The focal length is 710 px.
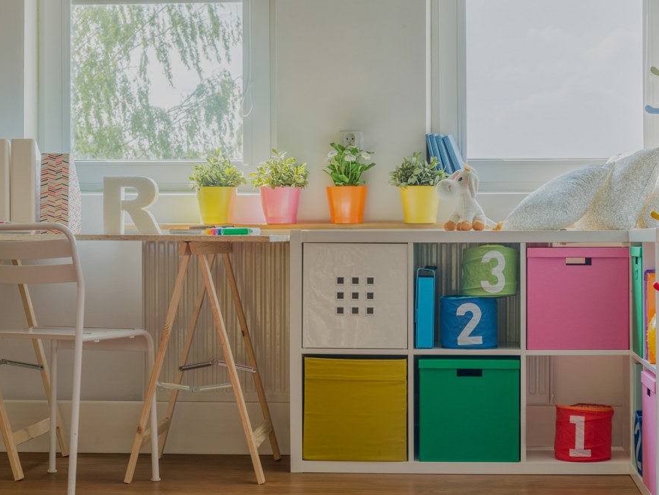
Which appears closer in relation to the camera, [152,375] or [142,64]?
[152,375]

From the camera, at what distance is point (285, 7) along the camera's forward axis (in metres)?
2.59

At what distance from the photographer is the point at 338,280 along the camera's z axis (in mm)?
2246

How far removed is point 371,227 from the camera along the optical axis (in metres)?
2.57

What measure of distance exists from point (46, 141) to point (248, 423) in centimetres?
142

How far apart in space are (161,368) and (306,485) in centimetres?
74

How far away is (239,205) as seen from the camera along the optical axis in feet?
8.85

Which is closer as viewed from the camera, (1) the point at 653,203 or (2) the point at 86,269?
(1) the point at 653,203

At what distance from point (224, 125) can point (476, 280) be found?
1.17 meters

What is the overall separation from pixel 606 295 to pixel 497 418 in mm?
514

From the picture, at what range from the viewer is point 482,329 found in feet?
7.45

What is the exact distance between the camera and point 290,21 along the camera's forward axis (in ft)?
8.51

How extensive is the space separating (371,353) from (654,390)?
81 cm

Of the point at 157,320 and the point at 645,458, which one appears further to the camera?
the point at 157,320

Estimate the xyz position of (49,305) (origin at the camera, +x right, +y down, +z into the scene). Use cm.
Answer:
(-104, 22, 265)

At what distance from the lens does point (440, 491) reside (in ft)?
6.81

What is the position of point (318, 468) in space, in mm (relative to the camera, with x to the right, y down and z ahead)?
(-33, 699, 2252)

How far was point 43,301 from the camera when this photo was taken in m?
2.65

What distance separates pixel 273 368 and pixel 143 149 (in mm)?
1003

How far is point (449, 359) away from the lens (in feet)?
7.38

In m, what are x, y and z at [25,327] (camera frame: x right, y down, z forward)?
(-1.08, 0.28, 2.51)
